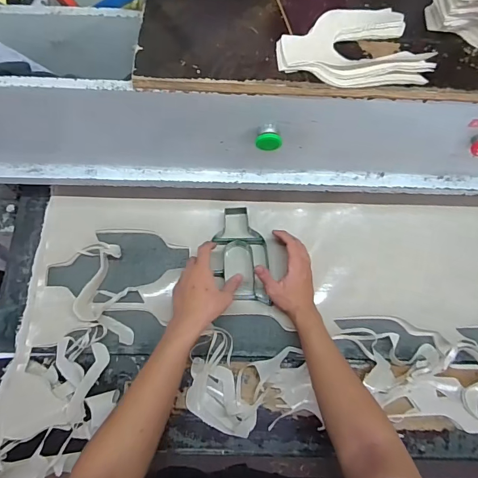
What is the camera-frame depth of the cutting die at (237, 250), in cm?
72.4
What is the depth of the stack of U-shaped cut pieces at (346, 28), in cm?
49.4
